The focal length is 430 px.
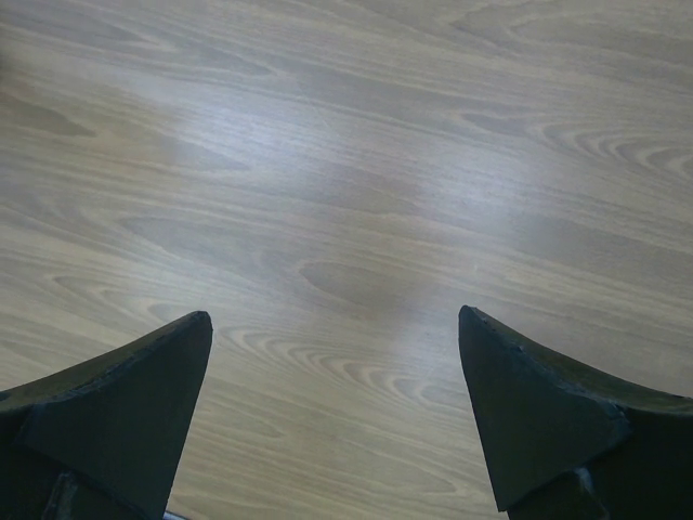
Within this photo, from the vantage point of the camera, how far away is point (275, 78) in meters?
0.316

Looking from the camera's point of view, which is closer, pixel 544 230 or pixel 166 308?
pixel 544 230

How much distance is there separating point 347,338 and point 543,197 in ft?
0.590

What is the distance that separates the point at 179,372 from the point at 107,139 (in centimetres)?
29.5

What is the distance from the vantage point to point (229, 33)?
0.315m

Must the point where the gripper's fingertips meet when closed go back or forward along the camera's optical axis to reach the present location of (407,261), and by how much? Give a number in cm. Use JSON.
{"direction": "forward", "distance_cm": 17.5}

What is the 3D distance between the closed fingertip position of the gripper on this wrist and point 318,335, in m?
0.199

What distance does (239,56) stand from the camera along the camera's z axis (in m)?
0.317

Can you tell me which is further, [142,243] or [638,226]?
[142,243]

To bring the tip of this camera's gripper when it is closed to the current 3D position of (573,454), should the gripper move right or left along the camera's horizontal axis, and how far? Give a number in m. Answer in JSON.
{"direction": "right", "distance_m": 0.044}

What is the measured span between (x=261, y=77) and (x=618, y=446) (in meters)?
0.322

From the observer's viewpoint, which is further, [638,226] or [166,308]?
[166,308]

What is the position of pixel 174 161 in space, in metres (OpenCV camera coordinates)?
(-0.137, -0.080, 0.336)

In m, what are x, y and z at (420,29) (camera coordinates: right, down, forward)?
(0.050, -0.164, 0.298)

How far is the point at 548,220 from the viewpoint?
307 mm

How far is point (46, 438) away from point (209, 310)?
291mm

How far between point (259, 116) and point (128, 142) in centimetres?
11.1

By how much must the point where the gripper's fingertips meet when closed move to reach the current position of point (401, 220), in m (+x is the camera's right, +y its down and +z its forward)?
(0.044, -0.051, 0.171)

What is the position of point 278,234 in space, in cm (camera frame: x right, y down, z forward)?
(-5.4, -2.2, 33.4)

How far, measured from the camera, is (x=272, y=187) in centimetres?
32.9

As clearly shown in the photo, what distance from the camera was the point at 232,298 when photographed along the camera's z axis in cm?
34.8

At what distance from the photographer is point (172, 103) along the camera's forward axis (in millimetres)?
329

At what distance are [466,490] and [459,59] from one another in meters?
0.333

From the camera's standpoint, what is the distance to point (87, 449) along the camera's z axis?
0.079 meters

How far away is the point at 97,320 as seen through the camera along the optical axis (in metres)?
0.368
